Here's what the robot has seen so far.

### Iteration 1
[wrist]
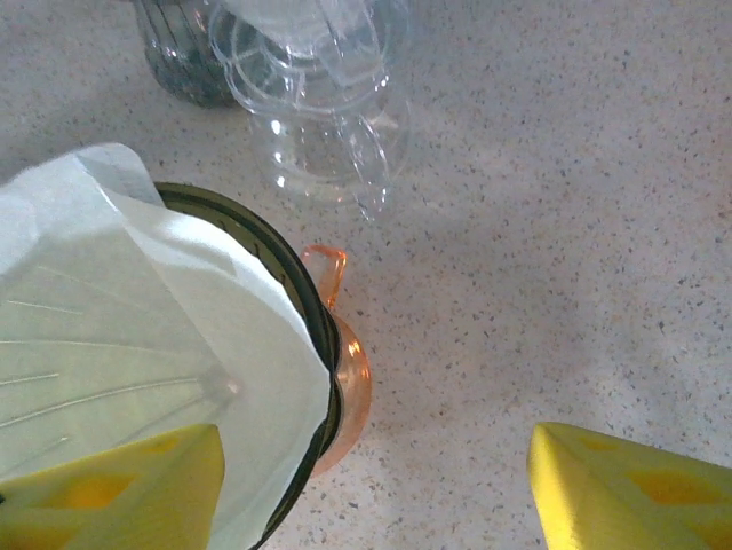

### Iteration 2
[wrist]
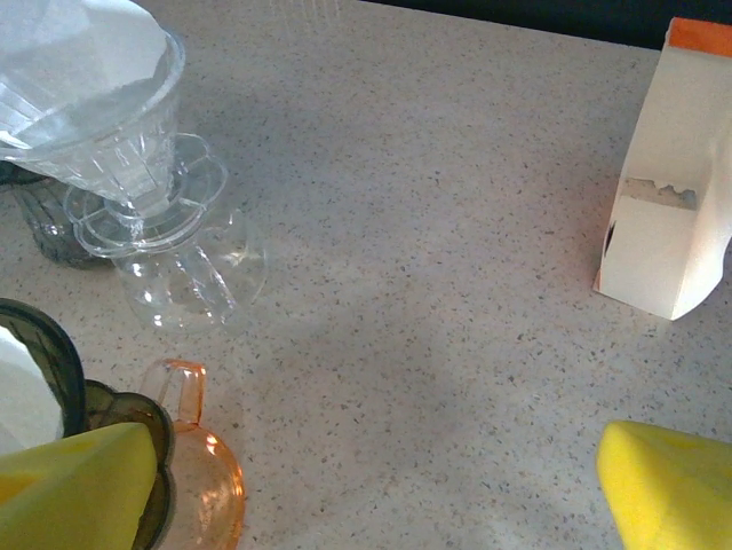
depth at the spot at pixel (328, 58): 0.502 m.
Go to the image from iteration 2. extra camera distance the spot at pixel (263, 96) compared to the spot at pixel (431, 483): 0.211 m.
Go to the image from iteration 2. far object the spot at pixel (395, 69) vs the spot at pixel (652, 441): The spot at pixel (395, 69).
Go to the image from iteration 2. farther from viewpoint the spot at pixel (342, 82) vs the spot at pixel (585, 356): The spot at pixel (342, 82).
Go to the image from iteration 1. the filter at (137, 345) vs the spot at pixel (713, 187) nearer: The filter at (137, 345).
